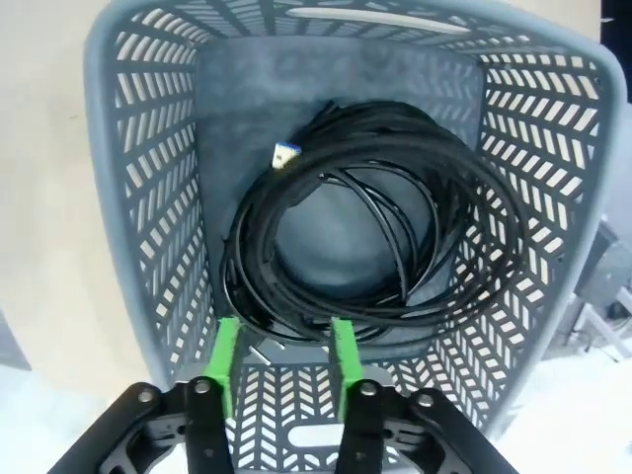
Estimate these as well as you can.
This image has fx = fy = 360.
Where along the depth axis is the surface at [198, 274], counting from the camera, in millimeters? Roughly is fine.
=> 240 millimetres
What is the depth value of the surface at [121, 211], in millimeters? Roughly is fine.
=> 123 millimetres
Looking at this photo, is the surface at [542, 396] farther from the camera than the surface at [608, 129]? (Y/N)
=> Y
